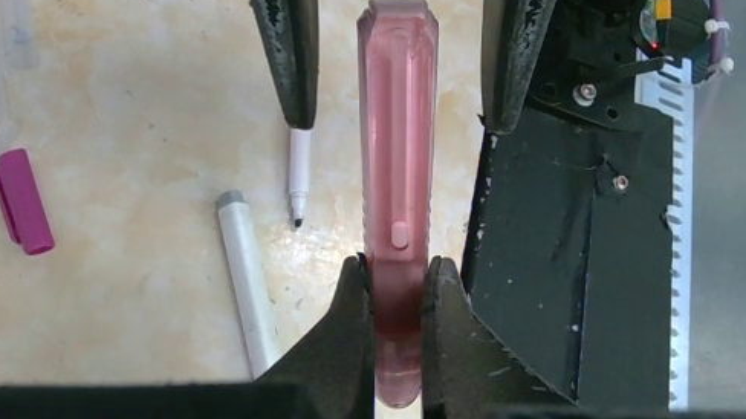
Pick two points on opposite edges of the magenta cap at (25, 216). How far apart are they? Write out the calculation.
Real size ≈ 4.2 cm
Opposite edges: (5, 154), (37, 254)
Apparent size = sqrt((37 - 5)^2 + (254 - 154)^2) = 105 px
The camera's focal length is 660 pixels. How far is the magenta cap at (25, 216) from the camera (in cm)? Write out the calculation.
Distance = focal length * real size / apparent size = 660 * 4.2 / 105 = 26.4 cm
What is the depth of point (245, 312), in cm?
27.5
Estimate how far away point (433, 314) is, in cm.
10.8
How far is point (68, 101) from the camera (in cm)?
28.4
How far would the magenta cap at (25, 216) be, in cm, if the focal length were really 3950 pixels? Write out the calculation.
Distance = focal length * real size / apparent size = 3950 * 4.2 / 105 = 158.0 cm
